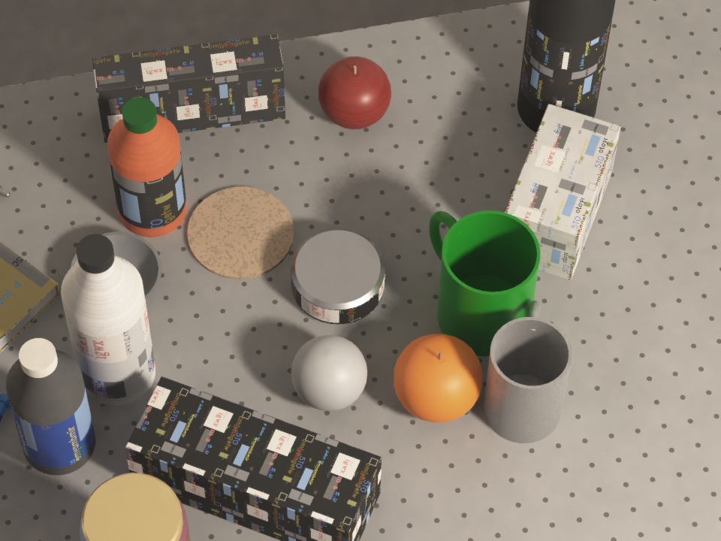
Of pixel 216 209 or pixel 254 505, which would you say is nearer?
pixel 254 505

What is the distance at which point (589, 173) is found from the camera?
1974 millimetres

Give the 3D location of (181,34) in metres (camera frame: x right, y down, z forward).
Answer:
(-0.220, -0.290, 2.696)

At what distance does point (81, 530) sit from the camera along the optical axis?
69.05 inches

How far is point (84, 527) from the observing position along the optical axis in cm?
173.6

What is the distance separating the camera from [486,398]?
1911 millimetres

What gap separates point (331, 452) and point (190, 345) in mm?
205

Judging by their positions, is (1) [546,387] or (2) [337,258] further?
(2) [337,258]

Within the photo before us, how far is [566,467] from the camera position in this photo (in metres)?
1.912

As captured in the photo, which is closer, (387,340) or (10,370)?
(10,370)

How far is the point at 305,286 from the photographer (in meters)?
1.962

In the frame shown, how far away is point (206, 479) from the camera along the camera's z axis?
1.824 metres

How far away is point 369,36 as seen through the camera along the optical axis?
214.8 centimetres

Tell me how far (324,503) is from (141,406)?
0.219 metres

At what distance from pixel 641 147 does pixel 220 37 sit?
79.0 centimetres

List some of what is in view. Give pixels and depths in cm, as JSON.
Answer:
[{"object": "ball", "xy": [329, 373], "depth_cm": 188.6}, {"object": "box", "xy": [197, 83], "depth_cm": 202.3}]

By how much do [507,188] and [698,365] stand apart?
0.250 metres

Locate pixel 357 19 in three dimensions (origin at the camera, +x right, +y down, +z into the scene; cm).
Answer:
(-0.4, -31.4, 274.5)
